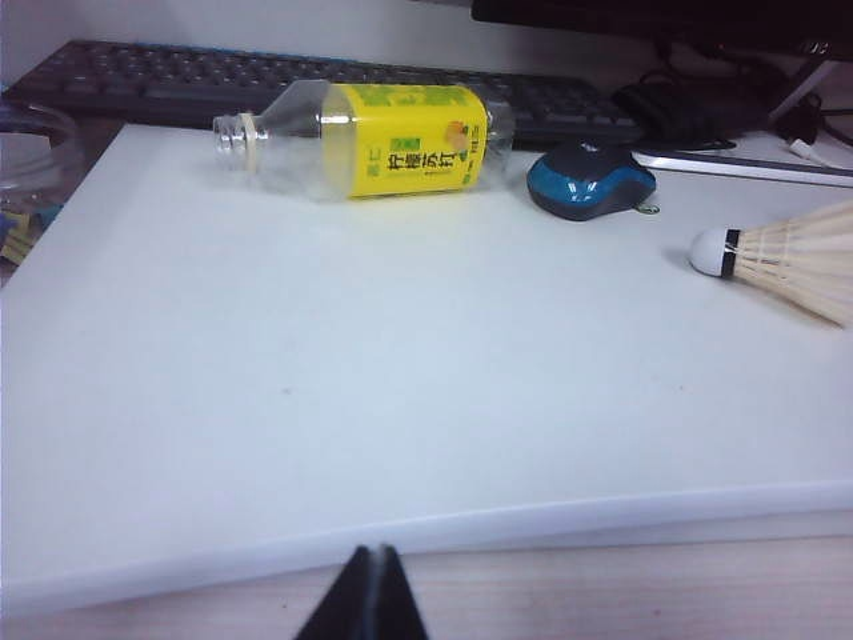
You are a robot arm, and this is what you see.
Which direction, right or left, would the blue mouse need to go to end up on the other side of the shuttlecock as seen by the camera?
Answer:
right
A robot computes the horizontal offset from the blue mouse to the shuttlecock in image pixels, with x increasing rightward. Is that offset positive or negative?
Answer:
positive
